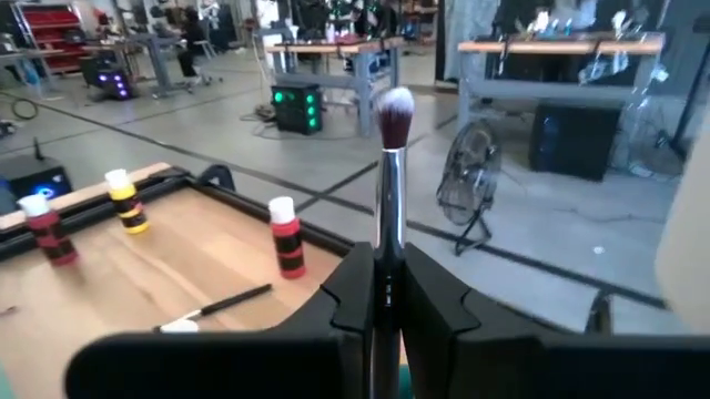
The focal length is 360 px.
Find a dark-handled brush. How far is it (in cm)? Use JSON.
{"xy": [227, 303], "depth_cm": 40.9}
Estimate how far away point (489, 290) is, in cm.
156.8
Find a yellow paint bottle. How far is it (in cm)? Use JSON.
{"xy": [122, 188], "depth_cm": 53.6}
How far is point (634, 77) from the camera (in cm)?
240.4
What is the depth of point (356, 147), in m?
3.252
